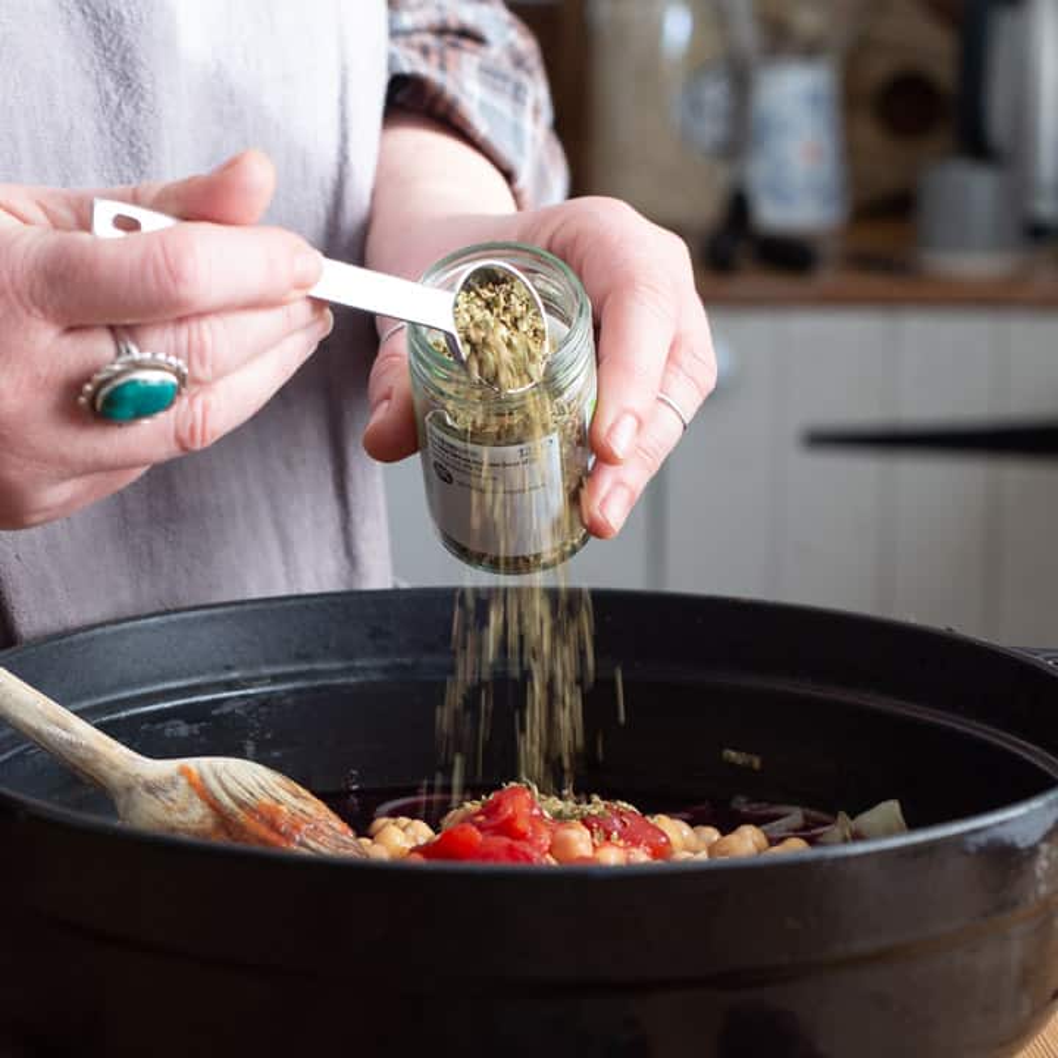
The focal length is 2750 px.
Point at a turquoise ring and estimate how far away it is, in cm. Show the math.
Location: (134, 384)
Endpoints: (78, 401), (185, 366)
Apparent size = sqrt((185 - 78)^2 + (401 - 366)^2) = 113 px
Real size: about 2.6 cm
Depth = focal length * real size / apparent size = 2750 * 2.6 / 113 = 63.3 cm
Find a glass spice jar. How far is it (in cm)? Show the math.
Location: (509, 434)
Endpoints: (503, 572), (515, 243)
Apparent size = sqrt((515 - 503)^2 + (572 - 243)^2) = 329 px
Real size: about 8.7 cm
Depth = focal length * real size / apparent size = 2750 * 8.7 / 329 = 72.7 cm
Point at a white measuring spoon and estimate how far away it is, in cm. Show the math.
Location: (351, 278)
Endpoints: (96, 216), (545, 326)
Apparent size = sqrt((545 - 96)^2 + (326 - 216)^2) = 462 px
Real size: about 11.2 cm
Depth = focal length * real size / apparent size = 2750 * 11.2 / 462 = 66.7 cm
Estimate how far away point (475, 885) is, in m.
0.543
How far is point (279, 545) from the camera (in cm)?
89.5
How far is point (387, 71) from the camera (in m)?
0.922
